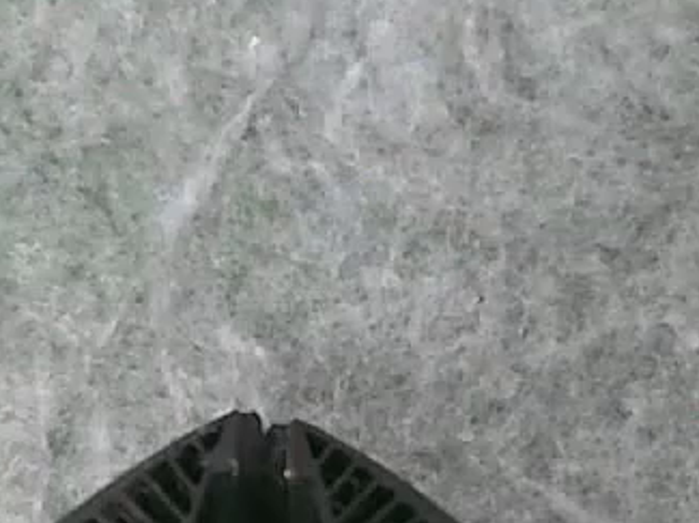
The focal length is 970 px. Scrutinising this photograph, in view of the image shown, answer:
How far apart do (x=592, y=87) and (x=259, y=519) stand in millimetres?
78

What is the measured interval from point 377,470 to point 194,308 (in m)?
0.039

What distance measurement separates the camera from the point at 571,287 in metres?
0.140

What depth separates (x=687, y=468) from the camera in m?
0.136

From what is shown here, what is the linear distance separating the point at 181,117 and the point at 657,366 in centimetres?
7.7

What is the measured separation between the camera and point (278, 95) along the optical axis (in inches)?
5.65

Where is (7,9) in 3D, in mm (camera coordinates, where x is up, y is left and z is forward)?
(37, 51, 145)

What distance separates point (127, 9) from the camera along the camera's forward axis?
5.71 inches

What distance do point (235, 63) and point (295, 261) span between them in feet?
0.101

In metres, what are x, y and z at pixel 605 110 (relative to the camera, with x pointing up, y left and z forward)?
(0.022, -0.038, 0.144)

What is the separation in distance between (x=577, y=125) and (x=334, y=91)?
36 mm

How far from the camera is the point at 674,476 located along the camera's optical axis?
136 millimetres

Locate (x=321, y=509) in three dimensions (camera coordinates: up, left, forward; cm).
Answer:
(-2.9, 0.3, 11.1)

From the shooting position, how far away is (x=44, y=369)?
13.7 centimetres

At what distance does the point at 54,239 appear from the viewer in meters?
0.140

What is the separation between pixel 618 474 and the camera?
0.136 meters

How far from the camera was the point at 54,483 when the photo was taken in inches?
5.29
